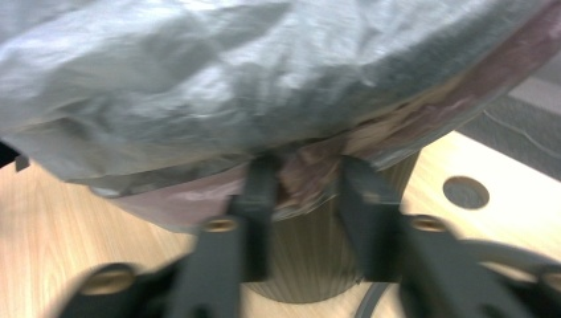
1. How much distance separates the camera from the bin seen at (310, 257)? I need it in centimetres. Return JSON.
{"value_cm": 21.2}
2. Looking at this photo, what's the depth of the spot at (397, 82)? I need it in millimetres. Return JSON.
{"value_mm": 99}
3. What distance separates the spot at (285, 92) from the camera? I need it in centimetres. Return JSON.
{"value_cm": 9.4}
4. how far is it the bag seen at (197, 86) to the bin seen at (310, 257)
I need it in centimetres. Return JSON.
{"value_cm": 16.9}
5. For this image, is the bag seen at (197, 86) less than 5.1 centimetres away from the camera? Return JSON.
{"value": false}
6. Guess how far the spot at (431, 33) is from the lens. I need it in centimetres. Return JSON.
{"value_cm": 9.6}
